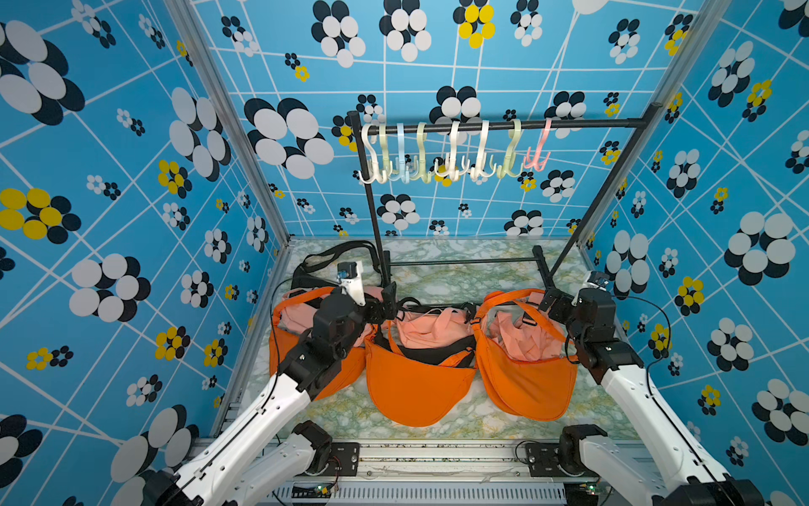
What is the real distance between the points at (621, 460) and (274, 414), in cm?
60.0
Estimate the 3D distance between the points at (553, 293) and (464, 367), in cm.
31.0
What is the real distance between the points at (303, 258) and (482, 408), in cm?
79.6
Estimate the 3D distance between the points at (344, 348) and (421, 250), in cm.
68.3
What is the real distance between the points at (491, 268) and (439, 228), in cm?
26.9
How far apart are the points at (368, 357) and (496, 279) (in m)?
0.531
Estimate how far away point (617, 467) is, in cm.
54.1
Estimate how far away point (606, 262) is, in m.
1.124
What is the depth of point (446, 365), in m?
0.857
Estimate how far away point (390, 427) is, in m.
0.804
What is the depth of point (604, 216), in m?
1.124
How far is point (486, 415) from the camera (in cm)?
81.8
